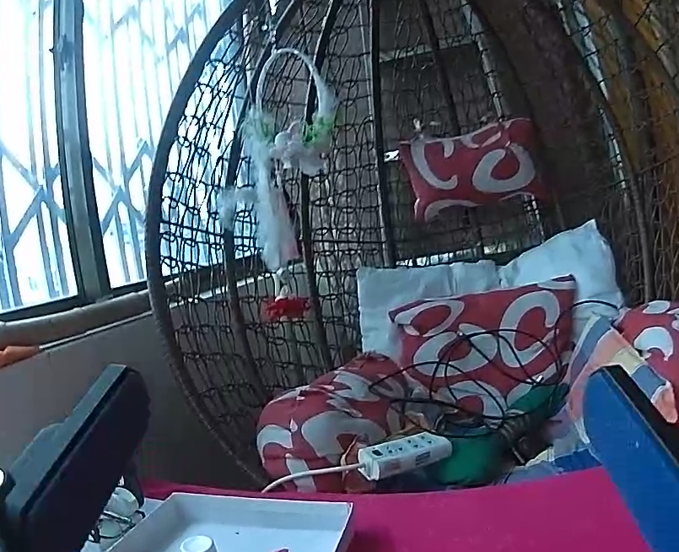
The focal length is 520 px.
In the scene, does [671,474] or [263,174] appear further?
[263,174]

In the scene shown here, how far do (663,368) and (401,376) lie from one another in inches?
20.94

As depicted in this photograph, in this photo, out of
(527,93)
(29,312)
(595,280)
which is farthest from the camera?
(527,93)

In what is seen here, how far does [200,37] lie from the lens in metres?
1.607

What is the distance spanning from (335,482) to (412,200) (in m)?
0.727

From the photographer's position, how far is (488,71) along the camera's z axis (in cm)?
120.9

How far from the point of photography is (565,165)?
1.105 metres

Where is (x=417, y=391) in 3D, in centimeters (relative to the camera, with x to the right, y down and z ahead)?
(14.7, 22.1, 96.9)

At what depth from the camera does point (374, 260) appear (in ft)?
4.012

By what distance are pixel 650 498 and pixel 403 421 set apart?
80.9cm

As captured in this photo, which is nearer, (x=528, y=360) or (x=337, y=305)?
(x=528, y=360)

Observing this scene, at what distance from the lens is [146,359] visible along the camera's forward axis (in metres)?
0.941

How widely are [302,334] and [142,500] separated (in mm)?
525

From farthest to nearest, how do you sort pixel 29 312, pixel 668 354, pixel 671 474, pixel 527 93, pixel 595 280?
pixel 527 93
pixel 595 280
pixel 29 312
pixel 668 354
pixel 671 474

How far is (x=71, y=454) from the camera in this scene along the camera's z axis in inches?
3.10

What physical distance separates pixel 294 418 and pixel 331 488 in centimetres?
12.1

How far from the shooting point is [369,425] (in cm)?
78.4

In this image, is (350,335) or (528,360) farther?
(350,335)

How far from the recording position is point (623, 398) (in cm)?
9.0

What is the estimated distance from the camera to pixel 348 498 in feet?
2.074

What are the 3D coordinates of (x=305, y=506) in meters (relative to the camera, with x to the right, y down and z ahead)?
(-0.042, 0.274, 0.573)

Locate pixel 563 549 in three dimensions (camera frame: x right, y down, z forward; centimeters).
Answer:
(21.4, 27.7, 43.0)

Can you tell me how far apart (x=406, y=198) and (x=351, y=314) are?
0.991 ft
